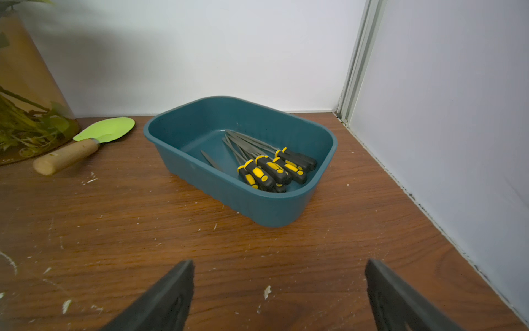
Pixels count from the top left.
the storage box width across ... 0.17 m
